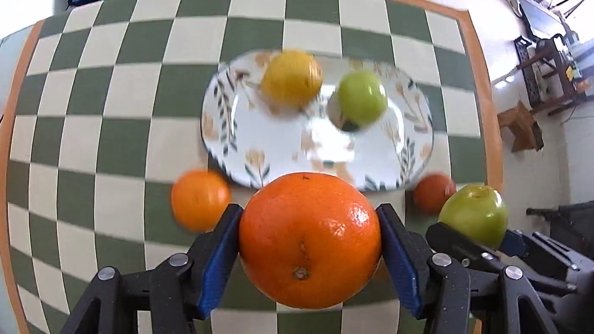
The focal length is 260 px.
> How much distance separates the camera from the checkered table at <134, 88>?
27.6 cm
> dist the plate at <263, 143> to the checkered table at <134, 88>?
18.5 cm
> Camera-to-yellow fruit at <292, 77> range?
24.5 cm
